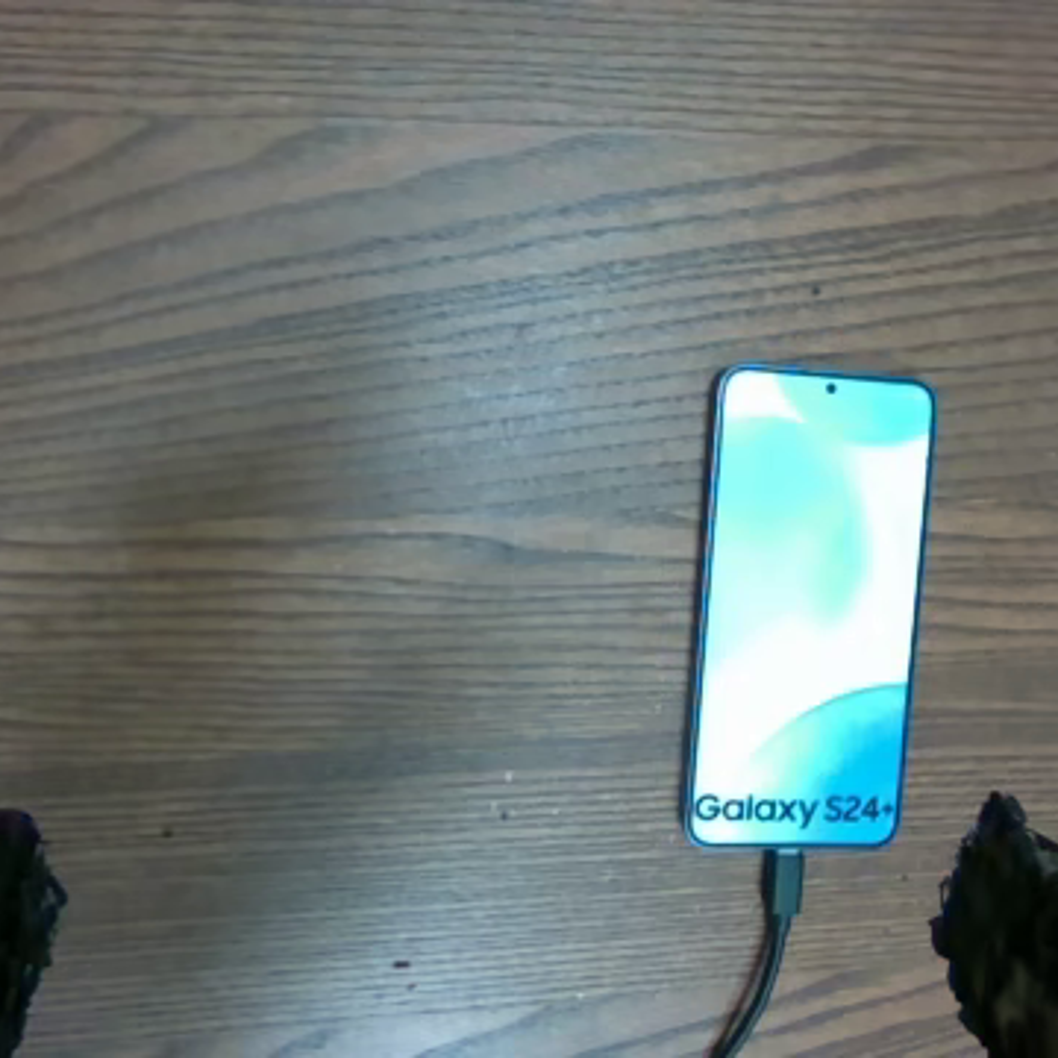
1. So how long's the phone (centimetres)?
15.6 cm
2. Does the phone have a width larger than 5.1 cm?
yes
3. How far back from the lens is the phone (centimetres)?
30.8 cm
